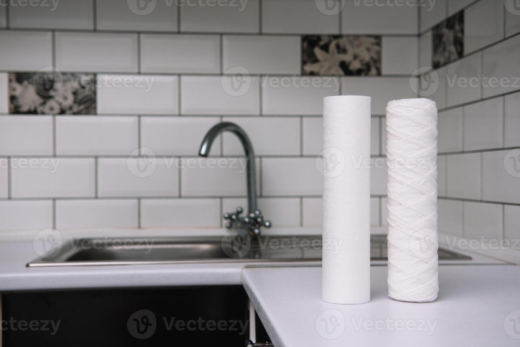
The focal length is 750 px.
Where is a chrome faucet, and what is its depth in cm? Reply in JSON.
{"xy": [253, 210], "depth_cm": 148.9}
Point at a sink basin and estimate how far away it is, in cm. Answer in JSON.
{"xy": [205, 251], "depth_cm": 149.4}
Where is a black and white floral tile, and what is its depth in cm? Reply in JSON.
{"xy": [51, 93], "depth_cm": 153.6}
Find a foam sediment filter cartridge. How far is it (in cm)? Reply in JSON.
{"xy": [346, 200], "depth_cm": 100.1}
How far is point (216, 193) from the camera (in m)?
1.576
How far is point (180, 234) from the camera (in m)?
1.545
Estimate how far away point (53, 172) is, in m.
1.536
